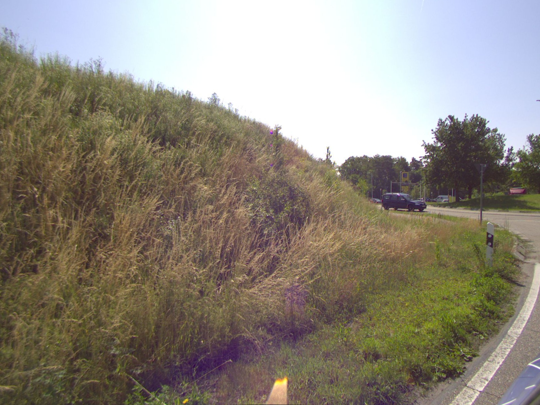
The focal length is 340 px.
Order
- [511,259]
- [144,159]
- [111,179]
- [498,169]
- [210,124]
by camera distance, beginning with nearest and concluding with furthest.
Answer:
[111,179] < [144,159] < [511,259] < [210,124] < [498,169]

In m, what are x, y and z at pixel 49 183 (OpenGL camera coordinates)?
(-3.10, 0.26, -4.69)

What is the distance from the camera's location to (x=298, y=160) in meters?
14.0

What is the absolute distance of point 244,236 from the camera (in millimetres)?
5591

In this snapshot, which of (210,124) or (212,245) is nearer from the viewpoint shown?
(212,245)

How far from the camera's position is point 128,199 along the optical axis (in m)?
5.39

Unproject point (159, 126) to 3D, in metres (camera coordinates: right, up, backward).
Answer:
(-2.79, 1.85, -8.46)

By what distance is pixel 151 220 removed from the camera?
533 cm

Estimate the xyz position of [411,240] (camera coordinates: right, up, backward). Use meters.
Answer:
(3.86, -0.99, -9.14)

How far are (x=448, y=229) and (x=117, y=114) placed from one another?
1105 centimetres

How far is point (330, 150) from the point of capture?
20.7 meters

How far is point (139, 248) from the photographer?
4861mm

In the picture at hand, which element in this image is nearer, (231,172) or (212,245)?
(212,245)

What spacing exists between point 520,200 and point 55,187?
127ft

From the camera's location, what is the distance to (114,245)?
3.89 metres

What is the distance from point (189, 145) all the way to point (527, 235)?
13744 mm

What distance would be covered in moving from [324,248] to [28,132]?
584cm

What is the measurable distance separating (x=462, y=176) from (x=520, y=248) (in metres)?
30.1

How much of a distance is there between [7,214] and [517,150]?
54498 mm

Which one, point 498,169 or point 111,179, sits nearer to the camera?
point 111,179

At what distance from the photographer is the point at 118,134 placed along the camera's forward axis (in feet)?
22.1

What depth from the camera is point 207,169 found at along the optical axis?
7.81m

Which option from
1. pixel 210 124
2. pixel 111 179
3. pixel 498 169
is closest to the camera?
pixel 111 179
